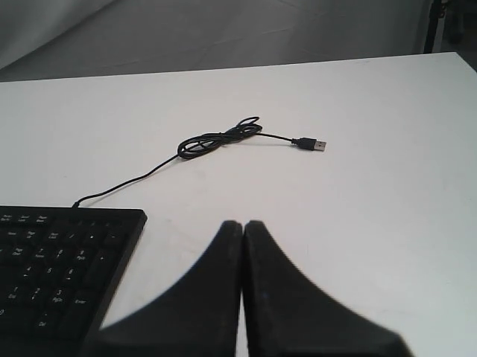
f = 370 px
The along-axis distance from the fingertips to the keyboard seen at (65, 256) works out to 16.8 centimeters.
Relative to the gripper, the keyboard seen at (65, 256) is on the left.
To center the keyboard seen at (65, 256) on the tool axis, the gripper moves 14.6 centimeters to the left and 11.0 centimeters down.
